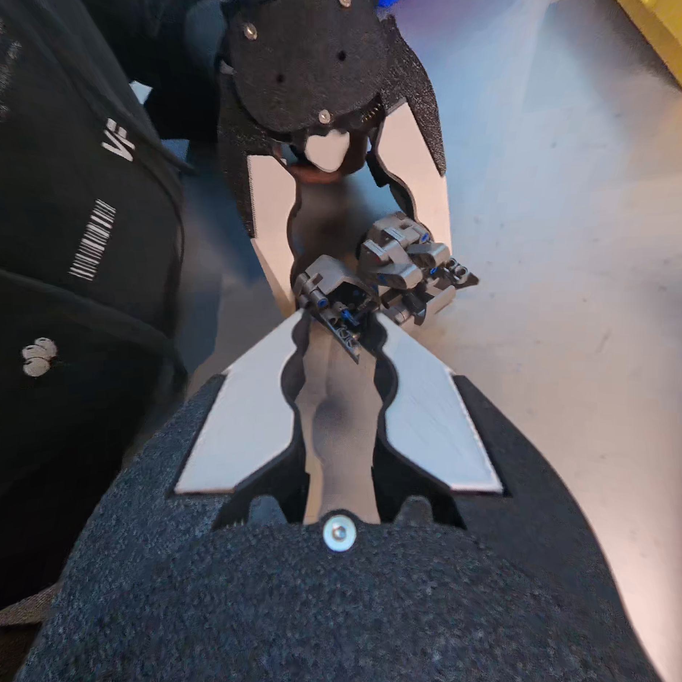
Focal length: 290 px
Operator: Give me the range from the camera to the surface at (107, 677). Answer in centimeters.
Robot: It's 3.7 centimeters away.
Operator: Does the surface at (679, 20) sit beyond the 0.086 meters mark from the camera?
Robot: Yes
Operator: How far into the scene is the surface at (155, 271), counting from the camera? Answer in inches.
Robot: It's 7.6 inches away.
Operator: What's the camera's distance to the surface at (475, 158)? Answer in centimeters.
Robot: 23.1 centimeters.
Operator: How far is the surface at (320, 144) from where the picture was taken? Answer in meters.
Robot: Approximately 0.169 meters.
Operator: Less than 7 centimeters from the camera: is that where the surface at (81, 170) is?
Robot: No
